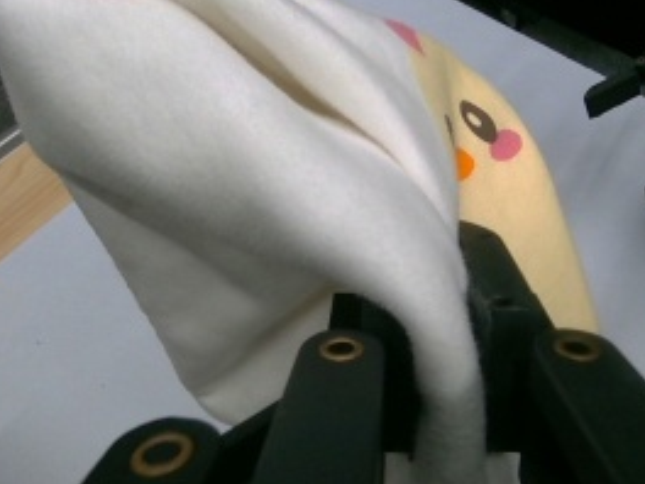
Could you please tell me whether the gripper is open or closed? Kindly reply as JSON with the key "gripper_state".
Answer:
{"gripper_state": "closed"}
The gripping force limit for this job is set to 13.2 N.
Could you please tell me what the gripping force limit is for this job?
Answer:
The gripping force limit for this job is 13.2 N.
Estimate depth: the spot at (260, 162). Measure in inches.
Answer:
2.9 inches
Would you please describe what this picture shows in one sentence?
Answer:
A black robotic gripper is holding a soft white cloth with a pale yellow cartoon chick face on it, above a light-coloured surface.
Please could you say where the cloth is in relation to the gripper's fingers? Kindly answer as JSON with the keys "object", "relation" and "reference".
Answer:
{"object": "cloth", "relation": "between", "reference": "gripper fingers"}
